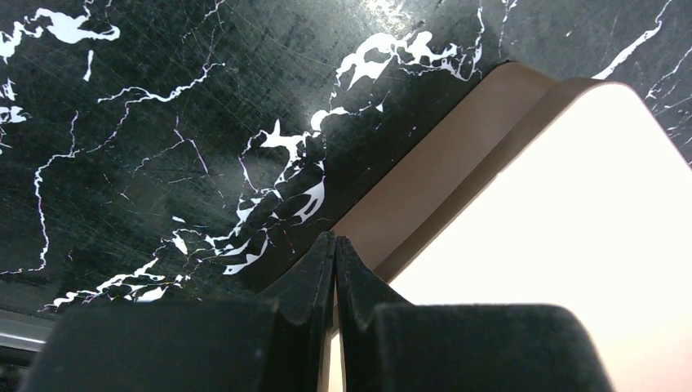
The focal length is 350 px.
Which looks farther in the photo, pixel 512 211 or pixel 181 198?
pixel 181 198

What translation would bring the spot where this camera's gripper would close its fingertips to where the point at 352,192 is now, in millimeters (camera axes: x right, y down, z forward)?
(9, -21, 36)

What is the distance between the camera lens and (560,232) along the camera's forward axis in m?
0.144

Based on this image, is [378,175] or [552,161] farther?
[378,175]

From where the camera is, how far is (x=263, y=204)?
177mm

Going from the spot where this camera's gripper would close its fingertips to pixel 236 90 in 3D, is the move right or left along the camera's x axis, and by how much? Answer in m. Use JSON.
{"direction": "left", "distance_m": 0.039}

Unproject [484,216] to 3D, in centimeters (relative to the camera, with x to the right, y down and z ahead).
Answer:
(5.1, 0.6, 12.5)

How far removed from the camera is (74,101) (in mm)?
128

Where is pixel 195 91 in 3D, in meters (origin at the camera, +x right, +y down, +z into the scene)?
(-0.056, -0.042, 0.136)

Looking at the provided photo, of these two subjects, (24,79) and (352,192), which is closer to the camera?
(24,79)

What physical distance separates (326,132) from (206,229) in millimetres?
77

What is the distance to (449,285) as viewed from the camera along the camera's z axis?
0.141m

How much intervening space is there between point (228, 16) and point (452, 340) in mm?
130

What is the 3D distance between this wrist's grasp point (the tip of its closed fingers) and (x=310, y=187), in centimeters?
3.8

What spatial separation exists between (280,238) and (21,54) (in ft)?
0.416

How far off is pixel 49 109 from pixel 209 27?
0.066 m

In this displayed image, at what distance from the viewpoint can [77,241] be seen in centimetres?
16.3

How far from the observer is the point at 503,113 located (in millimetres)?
134

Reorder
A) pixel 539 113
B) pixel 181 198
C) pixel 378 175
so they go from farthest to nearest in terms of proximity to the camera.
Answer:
1. pixel 378 175
2. pixel 181 198
3. pixel 539 113

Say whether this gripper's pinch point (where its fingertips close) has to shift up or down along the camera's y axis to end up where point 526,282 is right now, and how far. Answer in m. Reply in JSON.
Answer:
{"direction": "down", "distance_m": 0.020}

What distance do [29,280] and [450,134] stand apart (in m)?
0.212

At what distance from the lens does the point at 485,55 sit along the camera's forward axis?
0.157m

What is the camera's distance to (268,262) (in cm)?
20.1

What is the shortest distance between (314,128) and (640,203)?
0.473 feet

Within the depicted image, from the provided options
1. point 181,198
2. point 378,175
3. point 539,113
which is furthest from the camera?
point 378,175

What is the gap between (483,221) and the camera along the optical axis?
12.7cm

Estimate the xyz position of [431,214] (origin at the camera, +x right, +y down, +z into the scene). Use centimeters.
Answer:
(3.4, 0.6, 13.2)
